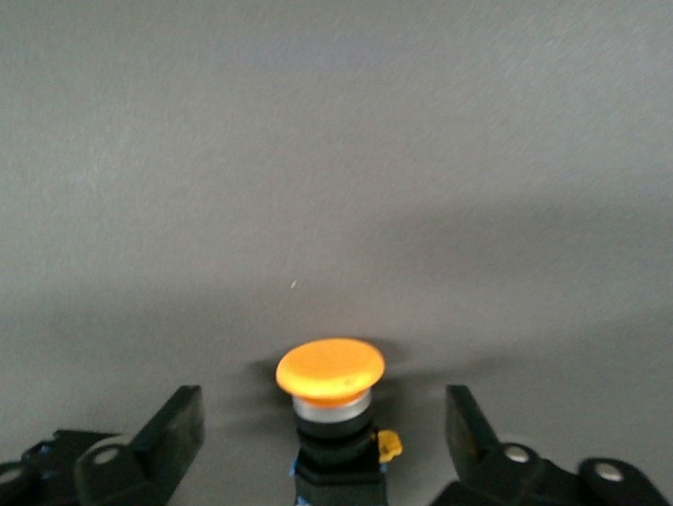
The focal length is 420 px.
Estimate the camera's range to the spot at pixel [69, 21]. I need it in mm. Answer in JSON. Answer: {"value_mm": 158}
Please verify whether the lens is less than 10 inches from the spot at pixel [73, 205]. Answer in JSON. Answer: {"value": true}
